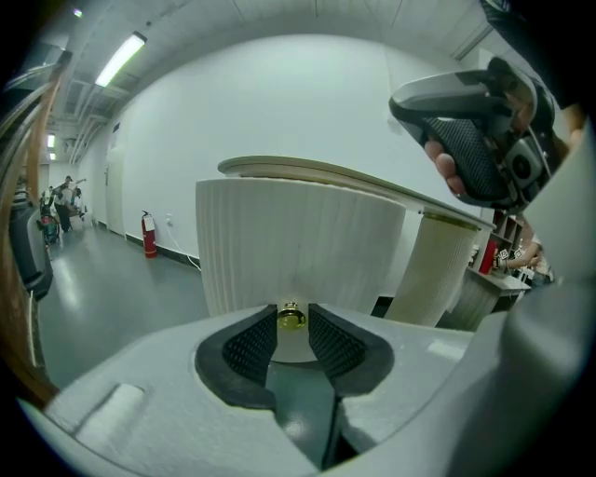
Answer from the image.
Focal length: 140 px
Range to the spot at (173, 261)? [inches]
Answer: 47.6 inches.
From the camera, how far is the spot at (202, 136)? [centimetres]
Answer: 85.2 centimetres.
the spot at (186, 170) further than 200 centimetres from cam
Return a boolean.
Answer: False
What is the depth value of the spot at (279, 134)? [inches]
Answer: 31.0 inches.
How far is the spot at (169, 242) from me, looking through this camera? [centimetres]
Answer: 115.9 centimetres.
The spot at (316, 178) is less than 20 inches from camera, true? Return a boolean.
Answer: True
